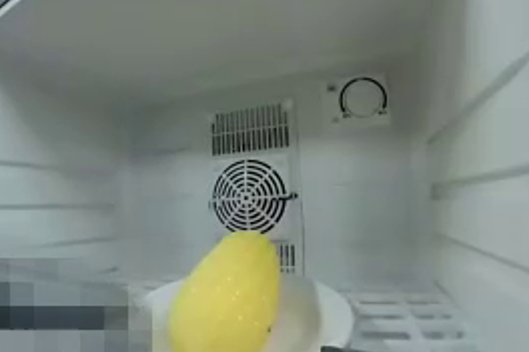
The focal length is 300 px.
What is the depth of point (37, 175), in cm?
26.5
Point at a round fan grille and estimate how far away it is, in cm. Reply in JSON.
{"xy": [249, 195], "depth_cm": 30.4}
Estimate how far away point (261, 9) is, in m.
0.20
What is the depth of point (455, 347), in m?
0.12
